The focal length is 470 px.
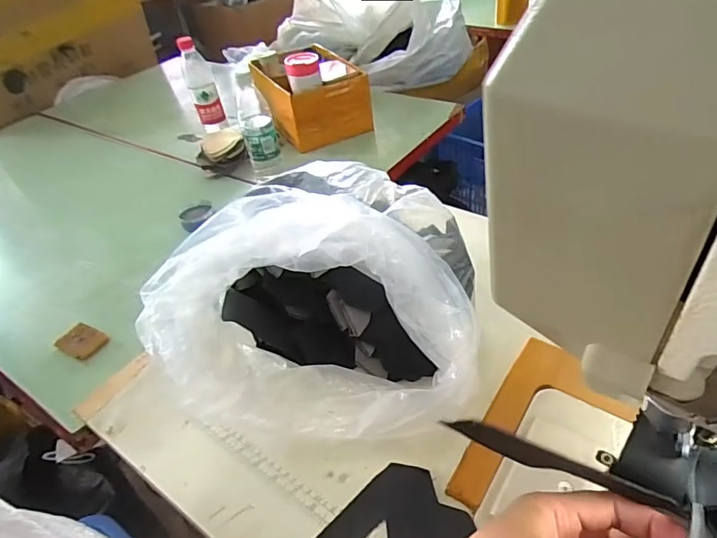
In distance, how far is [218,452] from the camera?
1.632 ft

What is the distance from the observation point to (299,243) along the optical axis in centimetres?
43.5

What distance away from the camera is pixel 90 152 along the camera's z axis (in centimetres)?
132.9

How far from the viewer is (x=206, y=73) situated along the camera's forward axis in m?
1.164

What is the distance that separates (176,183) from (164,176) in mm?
35

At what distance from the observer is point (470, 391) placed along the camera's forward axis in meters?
0.438

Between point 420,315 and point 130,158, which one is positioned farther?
point 130,158

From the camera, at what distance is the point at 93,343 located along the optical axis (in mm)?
705

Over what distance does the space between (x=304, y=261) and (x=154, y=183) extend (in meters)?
1.154

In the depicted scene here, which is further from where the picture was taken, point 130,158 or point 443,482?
point 130,158

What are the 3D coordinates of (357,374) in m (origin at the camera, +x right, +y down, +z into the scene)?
(0.000, 0.110, 0.496)

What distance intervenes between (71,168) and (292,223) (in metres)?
1.093

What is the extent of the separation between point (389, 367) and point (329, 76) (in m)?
1.006

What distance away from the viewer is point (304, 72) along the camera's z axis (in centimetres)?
102.9

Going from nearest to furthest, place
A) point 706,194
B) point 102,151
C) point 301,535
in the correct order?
point 706,194 < point 301,535 < point 102,151

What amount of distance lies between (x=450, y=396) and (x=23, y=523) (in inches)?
14.44

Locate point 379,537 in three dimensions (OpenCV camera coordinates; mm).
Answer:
(19, 234, 412)

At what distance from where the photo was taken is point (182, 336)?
1.560 feet

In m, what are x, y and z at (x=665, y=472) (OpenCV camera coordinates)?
(0.164, 0.109, 0.241)

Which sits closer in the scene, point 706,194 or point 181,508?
point 706,194

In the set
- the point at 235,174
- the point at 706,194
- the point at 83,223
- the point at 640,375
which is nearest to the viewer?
the point at 706,194

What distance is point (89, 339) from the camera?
0.706 m

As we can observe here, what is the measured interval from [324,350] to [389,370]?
7.2 centimetres
